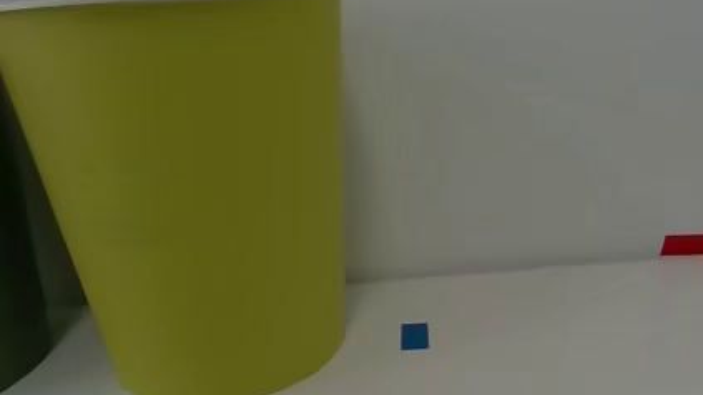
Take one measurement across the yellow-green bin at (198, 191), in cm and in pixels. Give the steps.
True size ~ 16.5 cm
Edges: (55, 210), (342, 193)
Size in the image = sqrt((342 - 55)**2 + (210 - 193)**2) = 288 px
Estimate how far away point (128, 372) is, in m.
0.399
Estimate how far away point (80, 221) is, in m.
0.353
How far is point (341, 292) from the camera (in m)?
0.447
